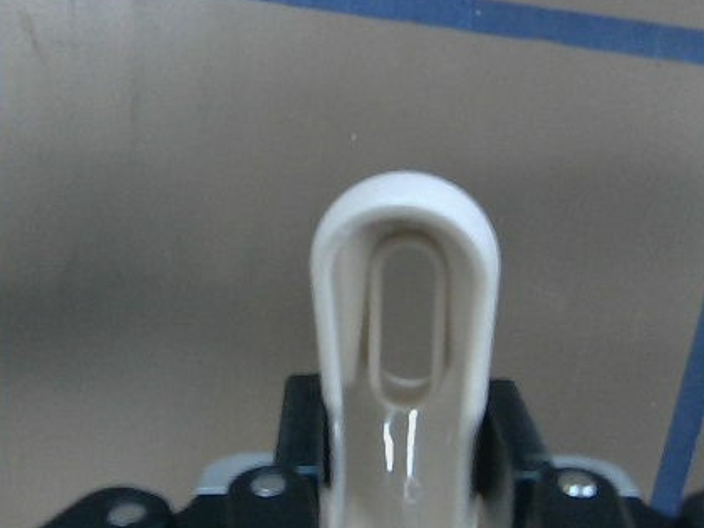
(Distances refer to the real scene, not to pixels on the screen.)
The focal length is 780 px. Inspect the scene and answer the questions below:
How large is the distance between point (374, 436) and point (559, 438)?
0.119 meters

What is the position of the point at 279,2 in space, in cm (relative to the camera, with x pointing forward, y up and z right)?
(23.0, 7.8, -2.2)

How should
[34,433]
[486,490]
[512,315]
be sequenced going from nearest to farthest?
[486,490]
[512,315]
[34,433]

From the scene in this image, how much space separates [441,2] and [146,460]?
0.584ft

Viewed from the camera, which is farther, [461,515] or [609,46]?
[609,46]

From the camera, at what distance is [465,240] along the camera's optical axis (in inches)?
5.20

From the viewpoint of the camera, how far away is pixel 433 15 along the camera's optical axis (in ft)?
0.747

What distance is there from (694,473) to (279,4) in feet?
0.653

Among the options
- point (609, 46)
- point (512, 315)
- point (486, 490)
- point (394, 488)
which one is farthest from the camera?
point (512, 315)

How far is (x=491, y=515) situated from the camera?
0.135m

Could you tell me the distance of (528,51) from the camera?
0.750 ft

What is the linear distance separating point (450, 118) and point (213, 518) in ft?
0.513

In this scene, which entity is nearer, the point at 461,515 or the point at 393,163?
the point at 461,515

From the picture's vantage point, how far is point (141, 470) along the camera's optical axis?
267 millimetres

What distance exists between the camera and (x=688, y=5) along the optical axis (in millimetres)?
223

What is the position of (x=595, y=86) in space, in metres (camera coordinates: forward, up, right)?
(0.230, 0.053, 0.072)

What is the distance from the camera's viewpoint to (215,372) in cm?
25.7

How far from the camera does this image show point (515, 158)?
23.6cm

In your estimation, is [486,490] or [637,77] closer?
[486,490]

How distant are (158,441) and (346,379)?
137 millimetres

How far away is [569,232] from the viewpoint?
0.786ft

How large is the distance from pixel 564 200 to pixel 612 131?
2.5cm

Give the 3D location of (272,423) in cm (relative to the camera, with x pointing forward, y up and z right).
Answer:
(26.0, -5.3, -2.7)
